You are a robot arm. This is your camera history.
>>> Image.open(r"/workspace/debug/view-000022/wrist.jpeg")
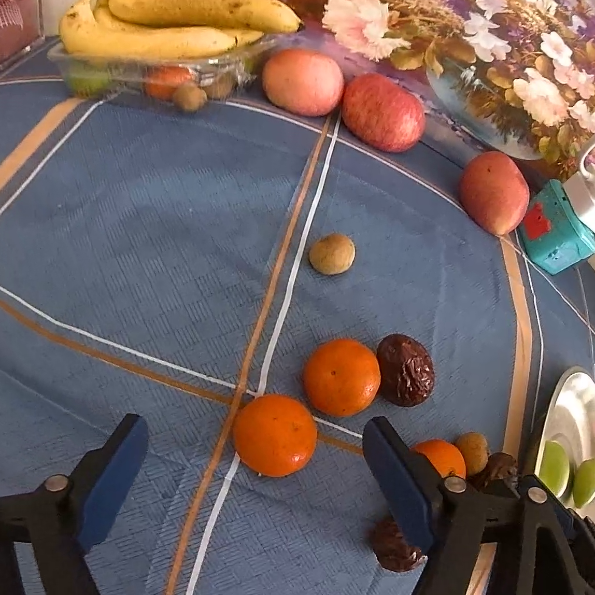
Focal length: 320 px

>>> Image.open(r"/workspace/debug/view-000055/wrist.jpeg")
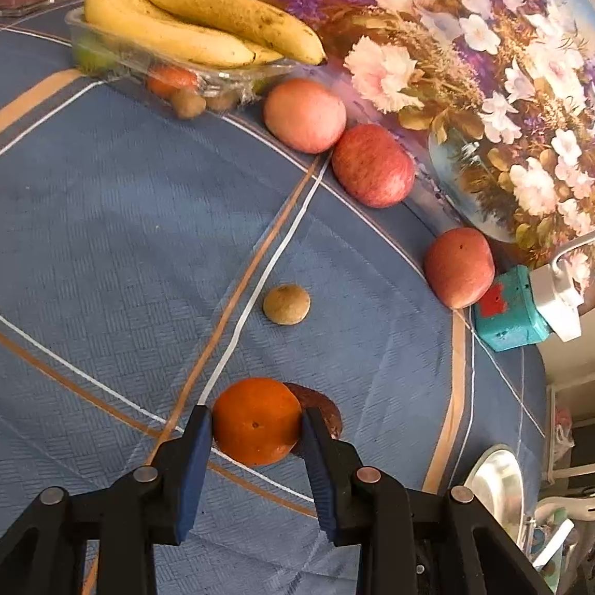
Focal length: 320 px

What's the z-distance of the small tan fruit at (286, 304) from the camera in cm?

17.6 centimeters

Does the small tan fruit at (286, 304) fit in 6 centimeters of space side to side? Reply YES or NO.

YES

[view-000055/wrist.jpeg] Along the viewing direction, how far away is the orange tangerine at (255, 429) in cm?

11.1 centimeters

